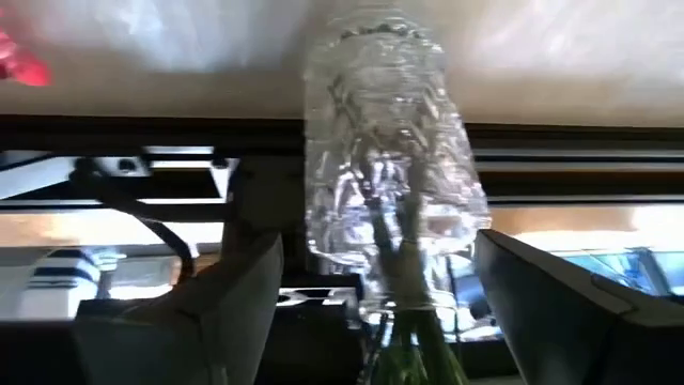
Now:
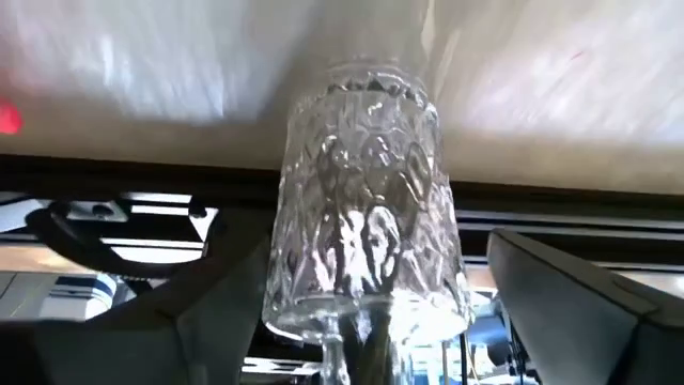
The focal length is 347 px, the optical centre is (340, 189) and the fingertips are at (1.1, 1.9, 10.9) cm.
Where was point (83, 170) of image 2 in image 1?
[104, 126]
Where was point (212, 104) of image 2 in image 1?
[234, 50]
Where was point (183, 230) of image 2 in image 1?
[204, 186]
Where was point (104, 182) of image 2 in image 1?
[128, 137]
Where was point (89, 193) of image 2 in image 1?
[114, 148]
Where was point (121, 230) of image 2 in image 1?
[147, 188]
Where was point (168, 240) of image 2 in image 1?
[190, 197]
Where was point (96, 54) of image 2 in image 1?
[125, 3]
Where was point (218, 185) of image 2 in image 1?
[238, 136]
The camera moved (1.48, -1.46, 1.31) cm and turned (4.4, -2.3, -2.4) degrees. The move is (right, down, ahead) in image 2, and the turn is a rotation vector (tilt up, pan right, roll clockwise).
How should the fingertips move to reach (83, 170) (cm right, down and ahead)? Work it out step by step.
Match in image 1: (104, 126)
Lens distortion: small
Without the rotation = (104, 126) rotated by (-4.4, 2.3, 2.4) degrees = (129, 145)
Parallax in x = 129 - 83 = 46 px
Pixels from centre = 129 - 340 = -211 px
Depth = (focal length · move right - pixels from centre · move ahead) / parallax = (347 · 1.48 - (-211) · 1.31) / 46 = (513.56 - (-276.41)) / 46 = 789.97 / 46 = 17.2 cm
Right of the camera ≈ -12.9 cm
Down from the camera ≈ -1.0 cm
Offset = (right, down, depth) - fingertips = (-12.9, -1.0, 17.2) - (1.1, 1.9, 10.9) = (-14.0, -2.9, 6.3) cm
Would the fingertips close on that exact spot? no
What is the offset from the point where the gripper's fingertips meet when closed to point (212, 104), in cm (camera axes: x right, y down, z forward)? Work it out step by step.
Match in image 1: (234, 50)
Lens distortion: small
Without the rotation = (234, 50) rotated by (-4.4, 2.3, 2.4) degrees = (257, 78)
Parallax in x = 257 - 212 = 45 px
Pixels from centre = 257 - 340 = -83 px
Depth = (focal length · move right - pixels from centre · move ahead) / parallax = (347 · 1.48 - (-83) · 1.31) / 45 = (513.56 - (-108.73)) / 45 = 622.29 / 45 = 13.8 cm
Right of the camera = (x - centre x) · depth / focal length = (212 - 340) · 13.8 / 347 = -5.1 cm
Down from the camera = (y - centre y) · depth / focal length = (104 - 189) · 13.8 / 347 = -3.4 cm
Offset = (right, down, depth) - fingertips = (-5.1, -3.4, 13.8) - (1.1, 1.9, 10.9) = (-6.2, -5.3, 2.9) cm
Would the fingertips close on that exact spot? no
